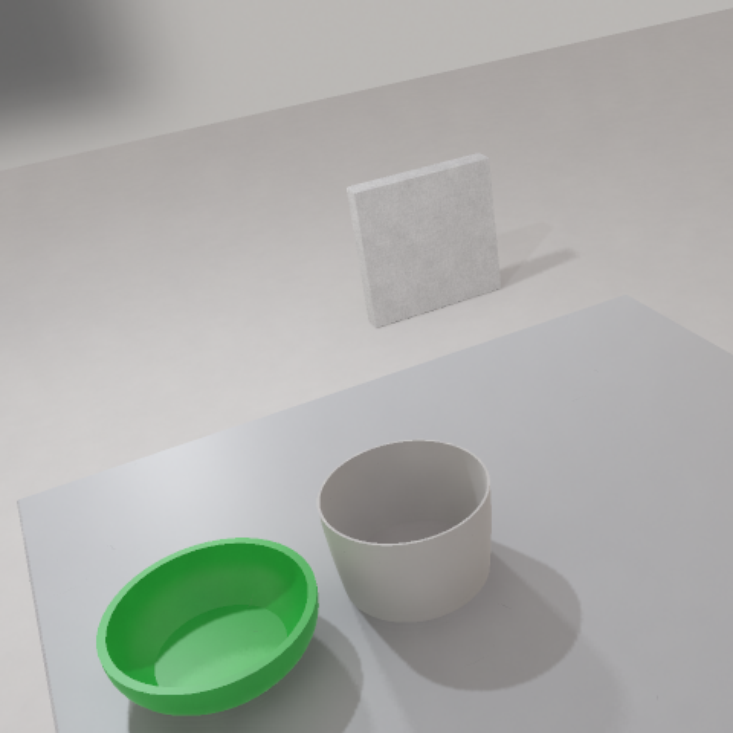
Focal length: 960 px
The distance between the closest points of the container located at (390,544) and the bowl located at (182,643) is 0.6 in.
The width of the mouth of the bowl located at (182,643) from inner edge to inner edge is 4.3 in.
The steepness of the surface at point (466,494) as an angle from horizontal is 84 deg.
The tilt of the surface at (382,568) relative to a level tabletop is 86 deg.
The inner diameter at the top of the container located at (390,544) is 3.8 in.
